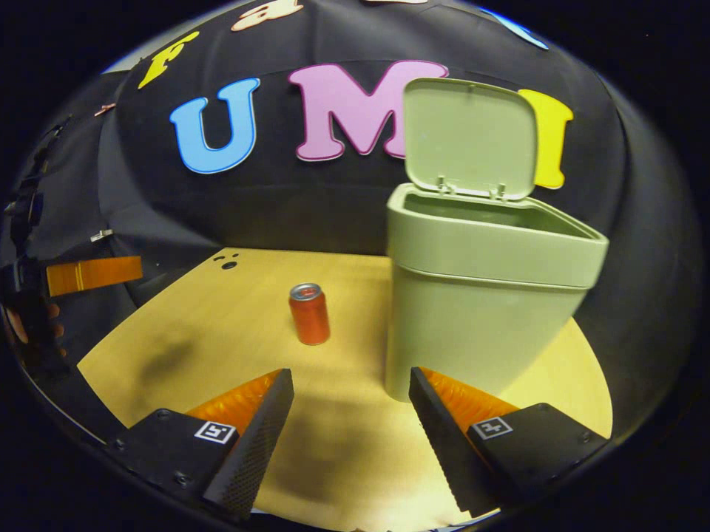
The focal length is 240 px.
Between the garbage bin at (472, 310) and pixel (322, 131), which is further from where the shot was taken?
pixel (322, 131)
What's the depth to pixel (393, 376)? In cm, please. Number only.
27.0
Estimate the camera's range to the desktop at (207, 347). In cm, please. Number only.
38.3
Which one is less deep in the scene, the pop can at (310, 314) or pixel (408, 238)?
pixel (408, 238)
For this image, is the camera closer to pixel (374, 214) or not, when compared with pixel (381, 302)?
Nope.
